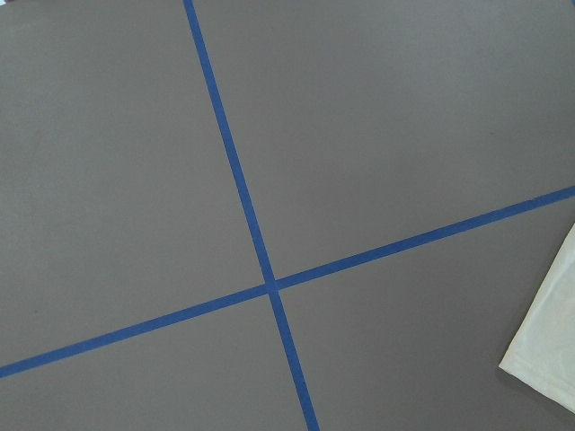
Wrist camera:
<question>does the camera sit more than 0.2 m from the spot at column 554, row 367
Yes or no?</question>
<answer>Yes</answer>
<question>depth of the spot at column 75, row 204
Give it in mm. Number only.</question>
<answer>430</answer>
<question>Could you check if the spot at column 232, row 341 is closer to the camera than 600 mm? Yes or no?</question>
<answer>Yes</answer>
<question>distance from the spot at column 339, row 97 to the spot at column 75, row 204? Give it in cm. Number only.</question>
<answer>29.5</answer>
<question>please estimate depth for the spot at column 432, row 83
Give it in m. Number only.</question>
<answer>0.436</answer>
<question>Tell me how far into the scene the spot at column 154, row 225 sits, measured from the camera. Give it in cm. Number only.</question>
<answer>42.1</answer>
